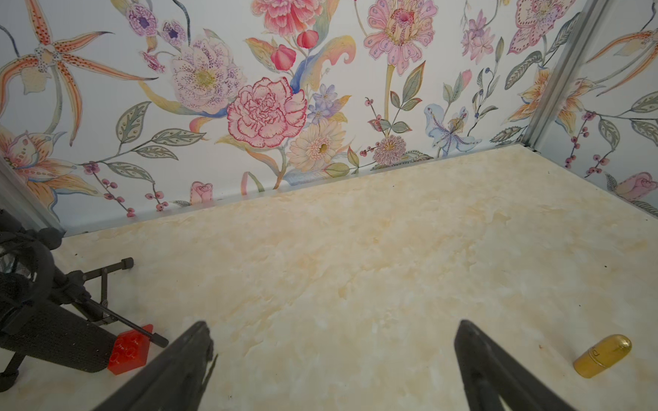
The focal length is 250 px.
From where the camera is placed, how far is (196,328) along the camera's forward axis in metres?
0.091

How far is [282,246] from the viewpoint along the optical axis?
0.450 metres

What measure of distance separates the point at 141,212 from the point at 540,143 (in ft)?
3.519

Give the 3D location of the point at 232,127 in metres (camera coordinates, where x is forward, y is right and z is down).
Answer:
(0.490, -0.189, -0.145)

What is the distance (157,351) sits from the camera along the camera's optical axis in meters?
0.329

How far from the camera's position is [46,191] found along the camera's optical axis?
46.6cm

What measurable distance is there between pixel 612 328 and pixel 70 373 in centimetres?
69.0

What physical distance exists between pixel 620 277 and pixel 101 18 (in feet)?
2.839

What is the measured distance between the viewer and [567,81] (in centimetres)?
63.1

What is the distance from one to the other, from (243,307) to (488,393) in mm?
346

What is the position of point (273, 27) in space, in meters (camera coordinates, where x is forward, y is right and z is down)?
(0.414, -0.093, -0.283)

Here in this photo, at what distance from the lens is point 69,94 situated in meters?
0.392

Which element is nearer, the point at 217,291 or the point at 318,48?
the point at 217,291

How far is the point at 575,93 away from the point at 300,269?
815 mm

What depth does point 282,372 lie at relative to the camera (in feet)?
1.018

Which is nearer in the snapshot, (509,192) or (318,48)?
(318,48)

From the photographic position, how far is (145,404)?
67 mm

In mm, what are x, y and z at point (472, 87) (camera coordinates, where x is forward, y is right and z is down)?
(598, 353, -272)

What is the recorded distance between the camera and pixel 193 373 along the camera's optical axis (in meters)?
0.088

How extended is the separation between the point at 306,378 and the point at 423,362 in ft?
0.473

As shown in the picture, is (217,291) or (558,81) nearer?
(217,291)

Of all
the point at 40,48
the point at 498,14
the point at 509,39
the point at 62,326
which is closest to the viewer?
the point at 62,326

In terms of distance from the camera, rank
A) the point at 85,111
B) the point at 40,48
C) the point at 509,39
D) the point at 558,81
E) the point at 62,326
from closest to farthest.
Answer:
the point at 62,326, the point at 40,48, the point at 85,111, the point at 509,39, the point at 558,81
